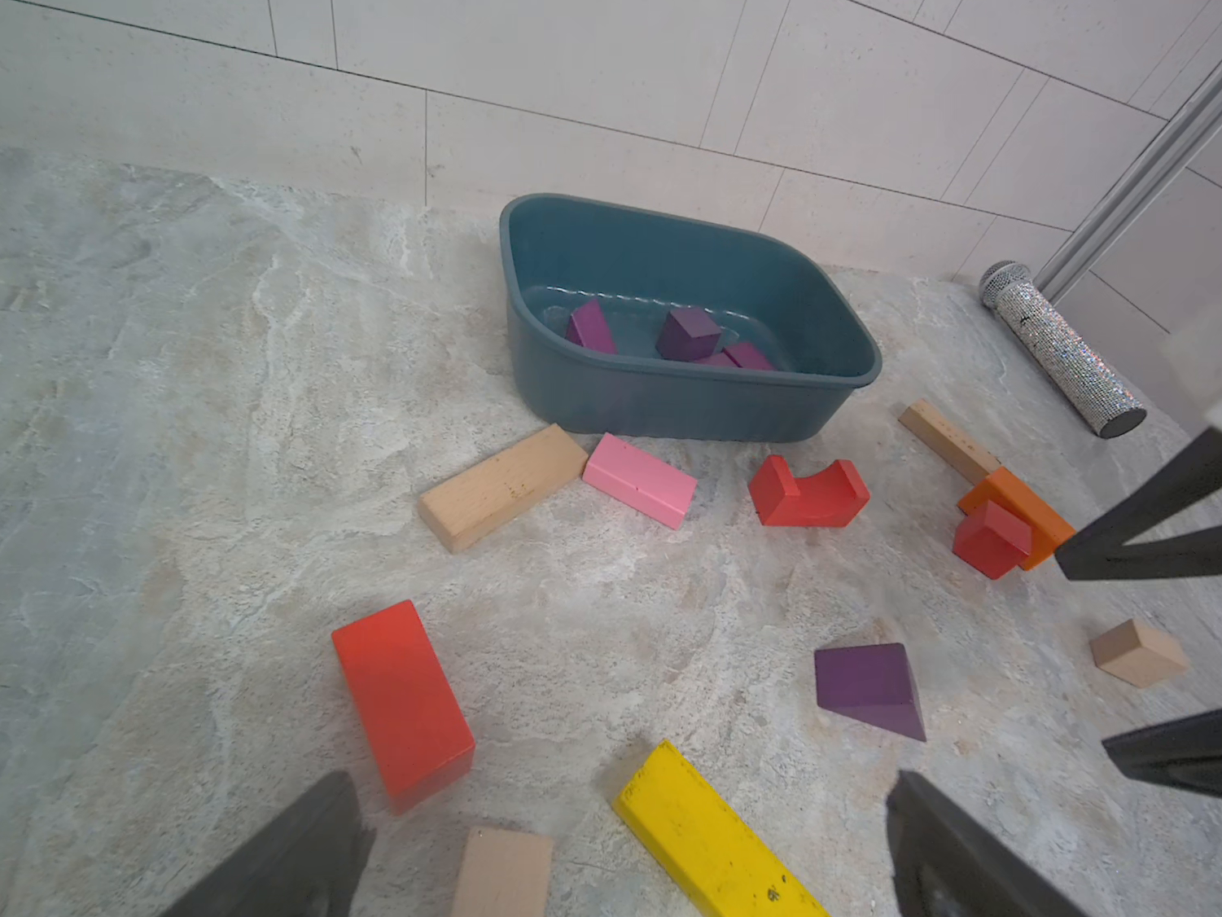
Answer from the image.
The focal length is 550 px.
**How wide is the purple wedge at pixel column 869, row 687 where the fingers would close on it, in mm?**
46 millimeters.

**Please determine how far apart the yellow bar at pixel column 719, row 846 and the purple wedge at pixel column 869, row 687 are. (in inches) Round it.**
4 inches.

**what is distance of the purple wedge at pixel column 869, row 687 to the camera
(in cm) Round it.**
27 centimeters.

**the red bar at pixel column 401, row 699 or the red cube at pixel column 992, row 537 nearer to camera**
The red bar.

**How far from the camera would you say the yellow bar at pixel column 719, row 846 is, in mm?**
204 millimeters.

